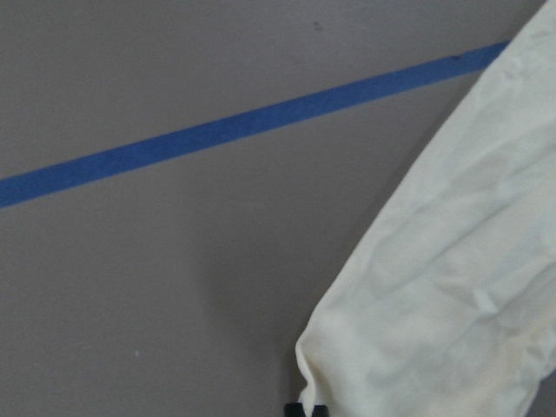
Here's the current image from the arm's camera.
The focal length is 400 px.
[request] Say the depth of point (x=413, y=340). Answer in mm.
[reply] 170 mm
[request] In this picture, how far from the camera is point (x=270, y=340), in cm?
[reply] 16.2 cm
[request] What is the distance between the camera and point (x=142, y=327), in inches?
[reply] 6.0 in
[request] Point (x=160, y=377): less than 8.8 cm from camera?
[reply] No
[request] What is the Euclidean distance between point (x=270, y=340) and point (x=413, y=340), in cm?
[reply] 6.1 cm
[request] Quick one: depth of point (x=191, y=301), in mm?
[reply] 157 mm
